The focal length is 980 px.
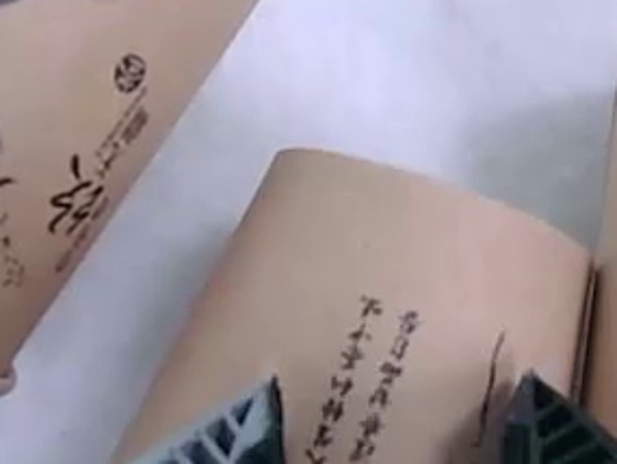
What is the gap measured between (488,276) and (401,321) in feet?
0.038

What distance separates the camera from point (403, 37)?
0.154 metres

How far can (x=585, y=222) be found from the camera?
0.154 meters

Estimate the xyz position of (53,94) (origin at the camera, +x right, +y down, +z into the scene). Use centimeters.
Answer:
(-2.9, -1.5, 11.1)

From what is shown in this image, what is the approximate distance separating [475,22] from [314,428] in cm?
7.5

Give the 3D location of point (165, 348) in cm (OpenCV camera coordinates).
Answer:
(-2.3, 1.9, 15.8)

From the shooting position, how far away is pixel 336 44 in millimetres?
155

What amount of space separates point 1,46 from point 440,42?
0.072 m

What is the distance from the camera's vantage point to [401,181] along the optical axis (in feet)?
0.376

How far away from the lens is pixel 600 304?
0.418 feet

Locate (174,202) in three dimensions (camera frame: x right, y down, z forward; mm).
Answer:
(-21, -5, 157)

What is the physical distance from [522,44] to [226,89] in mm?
47

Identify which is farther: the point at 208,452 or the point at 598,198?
the point at 598,198

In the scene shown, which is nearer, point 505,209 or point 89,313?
point 505,209

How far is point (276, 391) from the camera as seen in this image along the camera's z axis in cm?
10.6

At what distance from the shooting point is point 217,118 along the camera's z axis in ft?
0.512

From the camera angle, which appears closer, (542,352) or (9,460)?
(542,352)

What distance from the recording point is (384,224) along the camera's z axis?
113mm

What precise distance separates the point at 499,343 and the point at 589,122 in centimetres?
5.6

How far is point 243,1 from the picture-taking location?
128 millimetres

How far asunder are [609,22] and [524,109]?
19 millimetres
